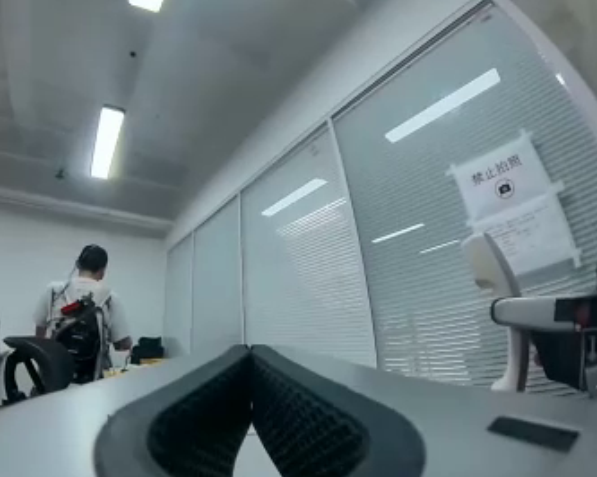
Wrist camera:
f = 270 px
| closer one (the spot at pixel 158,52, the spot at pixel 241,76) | spot at pixel 158,52 |
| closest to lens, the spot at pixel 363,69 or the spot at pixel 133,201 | spot at pixel 363,69 |
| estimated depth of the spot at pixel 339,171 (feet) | 4.8 |
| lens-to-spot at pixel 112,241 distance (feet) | 11.3 |
